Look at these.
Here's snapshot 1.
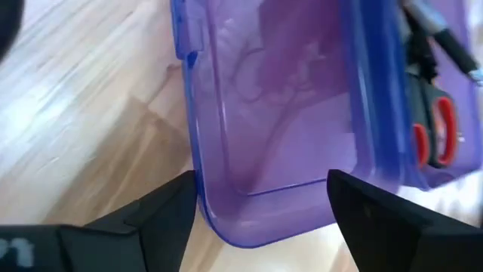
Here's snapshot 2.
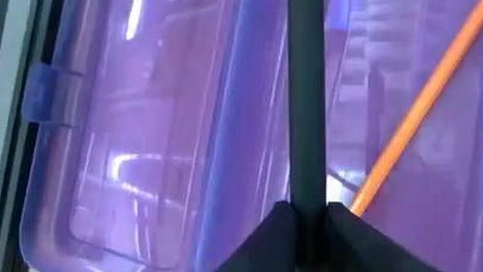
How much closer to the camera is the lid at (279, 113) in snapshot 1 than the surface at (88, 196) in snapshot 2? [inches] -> 4.0 in
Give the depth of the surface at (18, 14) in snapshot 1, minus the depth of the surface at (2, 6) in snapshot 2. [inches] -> -7.7 in
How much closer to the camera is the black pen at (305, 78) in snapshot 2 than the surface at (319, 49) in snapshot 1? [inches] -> 3.0 in
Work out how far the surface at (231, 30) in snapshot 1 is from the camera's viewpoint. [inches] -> 5.6 in
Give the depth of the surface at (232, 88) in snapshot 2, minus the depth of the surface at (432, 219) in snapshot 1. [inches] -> 6.0 in
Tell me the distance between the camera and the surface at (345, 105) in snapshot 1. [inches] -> 7.2 in
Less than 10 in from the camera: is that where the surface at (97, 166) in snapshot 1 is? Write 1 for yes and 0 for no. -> 1
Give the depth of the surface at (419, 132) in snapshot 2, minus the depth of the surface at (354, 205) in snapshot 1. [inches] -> 3.7 in
